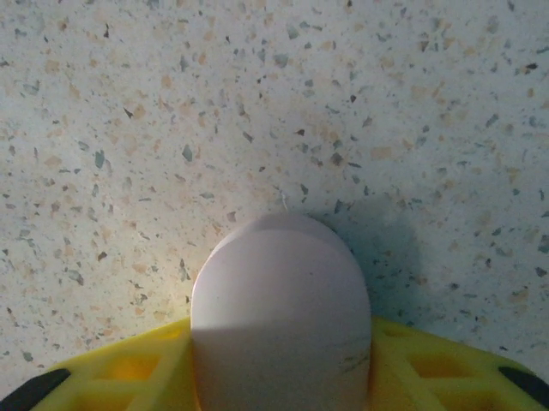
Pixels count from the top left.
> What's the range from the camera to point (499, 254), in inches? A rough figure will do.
About 3 in
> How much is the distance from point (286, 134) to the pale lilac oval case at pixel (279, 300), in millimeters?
About 43 mm
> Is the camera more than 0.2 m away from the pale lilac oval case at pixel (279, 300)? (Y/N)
N
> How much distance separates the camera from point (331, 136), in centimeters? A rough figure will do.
About 9 cm
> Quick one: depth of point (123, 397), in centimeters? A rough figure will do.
About 6 cm
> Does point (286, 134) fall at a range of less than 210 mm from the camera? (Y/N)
Y
